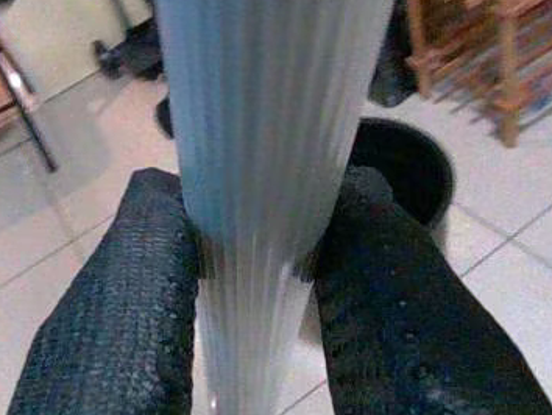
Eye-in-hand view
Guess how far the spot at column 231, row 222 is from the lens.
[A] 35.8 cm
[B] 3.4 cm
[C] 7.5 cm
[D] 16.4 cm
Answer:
C
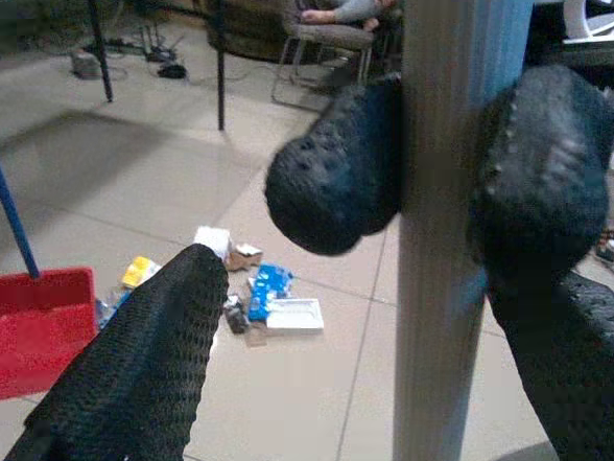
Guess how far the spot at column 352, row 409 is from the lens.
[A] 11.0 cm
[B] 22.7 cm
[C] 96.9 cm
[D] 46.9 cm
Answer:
C
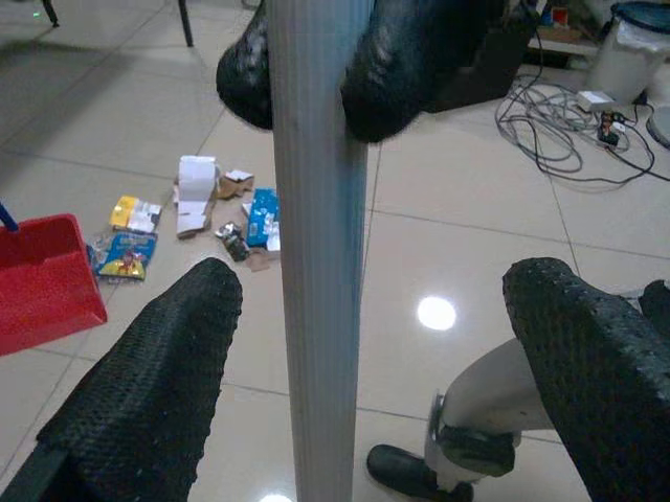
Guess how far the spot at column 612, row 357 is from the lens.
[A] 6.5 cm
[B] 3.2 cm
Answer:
A
